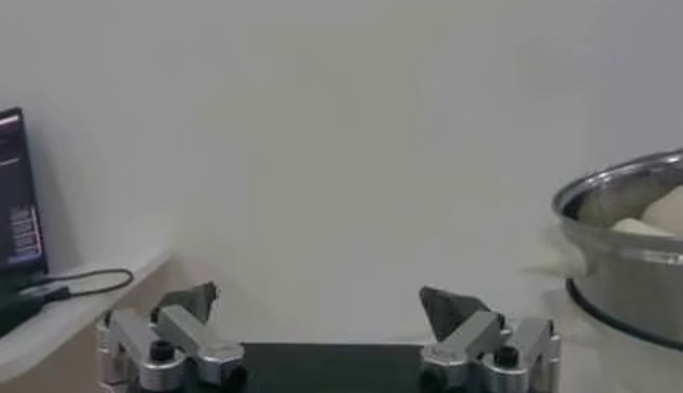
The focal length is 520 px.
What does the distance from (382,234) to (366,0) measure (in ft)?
1.06

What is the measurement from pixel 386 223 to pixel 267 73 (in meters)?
0.27

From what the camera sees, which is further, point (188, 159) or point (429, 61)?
point (188, 159)

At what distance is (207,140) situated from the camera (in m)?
0.76

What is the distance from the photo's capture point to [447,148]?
0.72 metres

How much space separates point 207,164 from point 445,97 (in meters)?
0.35

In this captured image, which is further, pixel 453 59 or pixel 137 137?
pixel 137 137

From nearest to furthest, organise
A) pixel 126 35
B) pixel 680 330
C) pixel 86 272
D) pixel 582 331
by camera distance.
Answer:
pixel 680 330 → pixel 582 331 → pixel 86 272 → pixel 126 35

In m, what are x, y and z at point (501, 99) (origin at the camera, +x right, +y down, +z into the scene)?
(0.210, -0.129, 0.704)

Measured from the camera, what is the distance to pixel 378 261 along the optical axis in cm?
75.7

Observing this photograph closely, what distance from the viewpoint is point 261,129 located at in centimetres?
74.8

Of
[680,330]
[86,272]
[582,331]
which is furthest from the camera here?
[86,272]

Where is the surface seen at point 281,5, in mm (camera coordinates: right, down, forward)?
(-84, -268, 717)

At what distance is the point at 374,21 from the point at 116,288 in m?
0.48

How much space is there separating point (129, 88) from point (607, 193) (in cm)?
64.4

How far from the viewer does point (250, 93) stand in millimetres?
741

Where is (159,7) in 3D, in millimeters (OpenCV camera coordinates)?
(-269, -279, 738)

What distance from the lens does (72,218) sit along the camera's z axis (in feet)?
2.63

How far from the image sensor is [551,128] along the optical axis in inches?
27.63

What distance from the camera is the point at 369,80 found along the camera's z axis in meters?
0.72

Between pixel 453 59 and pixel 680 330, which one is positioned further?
pixel 453 59

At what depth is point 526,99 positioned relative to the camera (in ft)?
2.29

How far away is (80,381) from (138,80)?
19.62 inches
